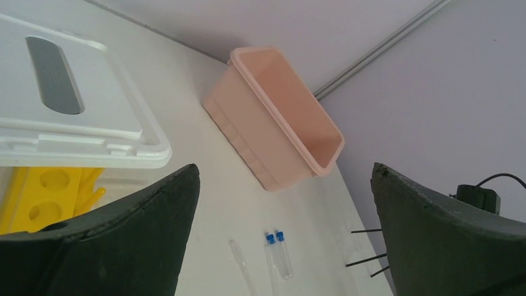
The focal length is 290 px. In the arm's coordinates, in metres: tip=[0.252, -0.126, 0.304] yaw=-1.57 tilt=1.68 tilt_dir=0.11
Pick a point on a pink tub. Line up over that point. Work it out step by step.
Pink tub: pixel (265, 110)
Going straight down, the gripper lands: below the picture
Gap right in the picture ≈ 0.123 m
Gap up in the picture ≈ 0.329 m
Picture right, in the arm's axes = (cos(yaw), sin(yaw)) = (cos(-1.57), sin(-1.57)) = (0.001, -1.000)
Picture up, in the arm's axes = (-sin(yaw), cos(yaw)) = (1.000, 0.001)
Move = gap right × picture right + gap up × picture up = 0.123 × (0.001, -1.000) + 0.329 × (1.000, 0.001) = (0.329, -0.123) m
Target = tip + move = (0.252, -0.126) + (0.329, -0.123) = (0.581, -0.249) m
Distance to move = √(0.329² + (-0.123)²) = 0.351 m
Lined up before the move (within 0.02 m)? 0.351 ≥ 0.02, so no
